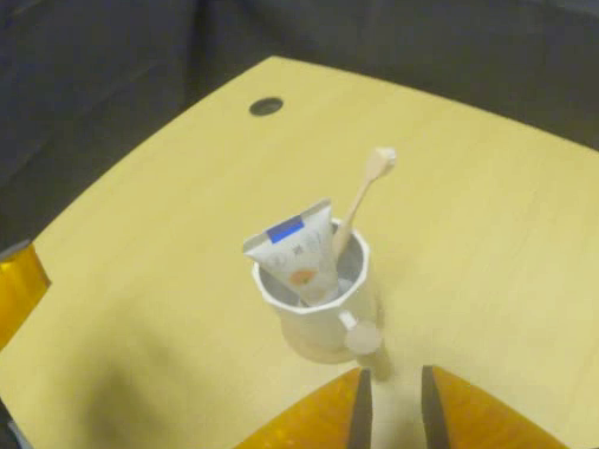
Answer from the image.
Is the spot at pixel (88, 147) nearer the camera than the spot at pixel (382, 286) is?
A. No
B. Yes
A

Q: distance between the spot at pixel (122, 410) and the spot at pixel (449, 21)?
A. 69 cm
B. 124 cm
A

Tell me the distance between the camera and the spot at pixel (388, 49).
A. 16 cm
B. 57 cm
C. 30 cm
B

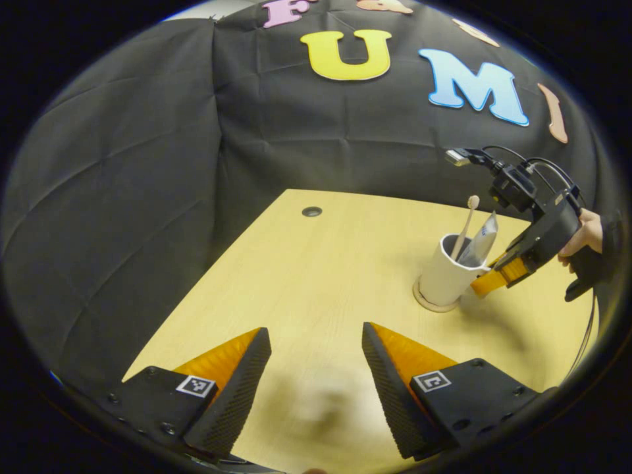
Is the wooden desktop at (318, 276) nearer the camera than the coaster at (432, 306) is?
A. No
B. Yes
A

Q: distance between the wooden desktop at (318, 276) and the coaster at (432, 306)?
A. 23 cm
B. 13 cm
A

Tell me the distance between the camera and the spot at pixel (295, 372).
A. 6 cm
B. 12 cm
C. 25 cm
C

